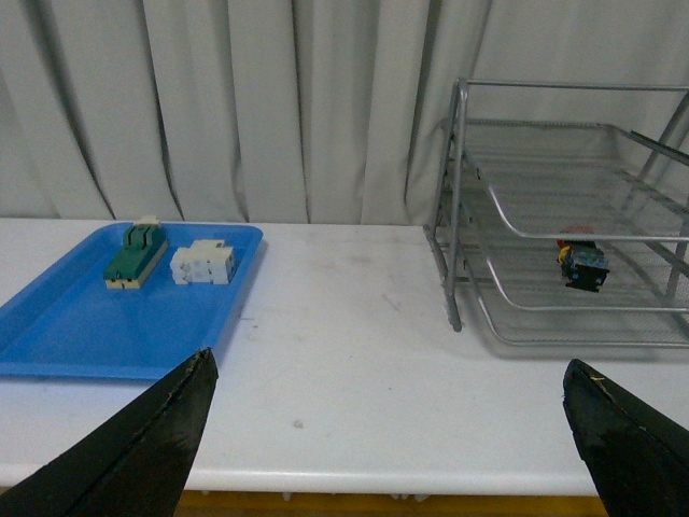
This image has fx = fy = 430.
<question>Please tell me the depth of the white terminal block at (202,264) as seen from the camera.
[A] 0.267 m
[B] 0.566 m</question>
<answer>B</answer>
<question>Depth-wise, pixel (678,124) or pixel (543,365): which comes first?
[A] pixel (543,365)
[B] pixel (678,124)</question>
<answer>A</answer>
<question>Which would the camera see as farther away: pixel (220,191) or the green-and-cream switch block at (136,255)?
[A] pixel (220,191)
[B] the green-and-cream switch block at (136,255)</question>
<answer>A</answer>
